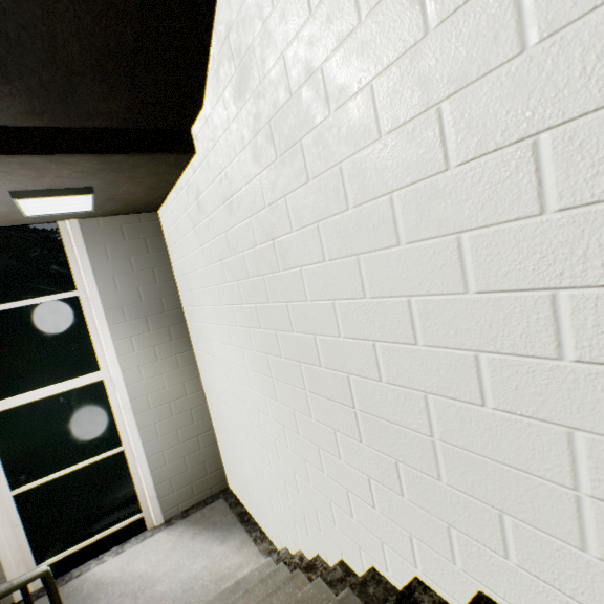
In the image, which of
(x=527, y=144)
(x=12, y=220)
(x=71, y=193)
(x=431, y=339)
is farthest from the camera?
(x=12, y=220)

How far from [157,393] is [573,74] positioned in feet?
12.8

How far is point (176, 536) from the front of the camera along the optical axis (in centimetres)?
335

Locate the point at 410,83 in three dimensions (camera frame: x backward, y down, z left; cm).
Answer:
(-94, -59, -29)

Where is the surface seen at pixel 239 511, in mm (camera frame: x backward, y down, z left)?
(-3545, 2268, 682)

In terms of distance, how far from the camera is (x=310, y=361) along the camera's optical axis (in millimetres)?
1721

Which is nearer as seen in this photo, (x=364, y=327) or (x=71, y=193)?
(x=364, y=327)

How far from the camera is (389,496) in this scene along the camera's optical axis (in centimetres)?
144

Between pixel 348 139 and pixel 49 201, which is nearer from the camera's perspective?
pixel 348 139

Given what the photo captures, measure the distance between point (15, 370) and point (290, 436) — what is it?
2.87 m

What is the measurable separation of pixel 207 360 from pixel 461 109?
315cm

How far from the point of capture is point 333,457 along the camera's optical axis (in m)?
1.76

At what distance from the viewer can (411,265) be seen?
1.08m

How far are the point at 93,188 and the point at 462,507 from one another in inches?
119

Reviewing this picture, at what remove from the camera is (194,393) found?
3841mm

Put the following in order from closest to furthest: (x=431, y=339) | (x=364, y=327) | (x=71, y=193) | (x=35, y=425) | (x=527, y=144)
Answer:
1. (x=527, y=144)
2. (x=431, y=339)
3. (x=364, y=327)
4. (x=71, y=193)
5. (x=35, y=425)

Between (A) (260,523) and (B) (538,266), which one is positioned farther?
(A) (260,523)

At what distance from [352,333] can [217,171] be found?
1.42m

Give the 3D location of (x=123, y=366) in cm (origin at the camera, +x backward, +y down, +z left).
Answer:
(-345, 69, 189)

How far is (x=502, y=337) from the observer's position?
89 cm

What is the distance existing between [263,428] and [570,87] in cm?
245

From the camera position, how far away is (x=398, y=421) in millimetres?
1284

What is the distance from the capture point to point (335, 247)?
4.46ft
